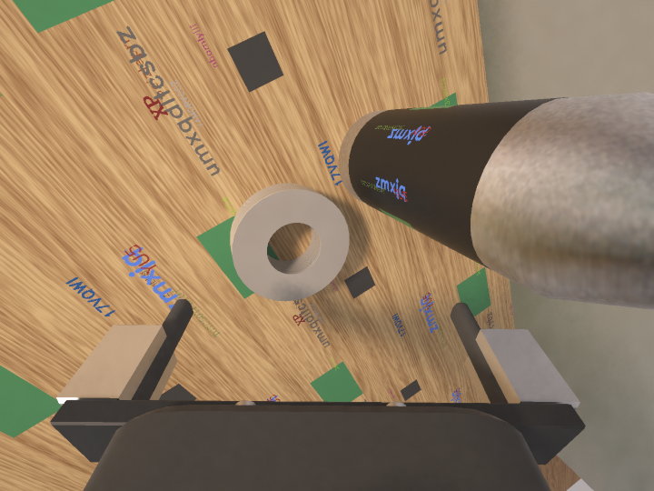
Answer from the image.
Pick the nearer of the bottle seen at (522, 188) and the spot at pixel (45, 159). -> The bottle seen at (522, 188) is closer.
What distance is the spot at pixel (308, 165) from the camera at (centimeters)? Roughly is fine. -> Estimated at 17 cm.
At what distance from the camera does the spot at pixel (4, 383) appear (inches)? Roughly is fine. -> Roughly 6 in.
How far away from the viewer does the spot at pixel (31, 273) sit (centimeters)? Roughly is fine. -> Roughly 14 cm from the viewpoint.
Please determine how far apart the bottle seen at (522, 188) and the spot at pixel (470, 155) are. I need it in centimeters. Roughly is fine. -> Around 2 cm.
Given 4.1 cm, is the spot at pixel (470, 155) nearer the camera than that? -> Nope.
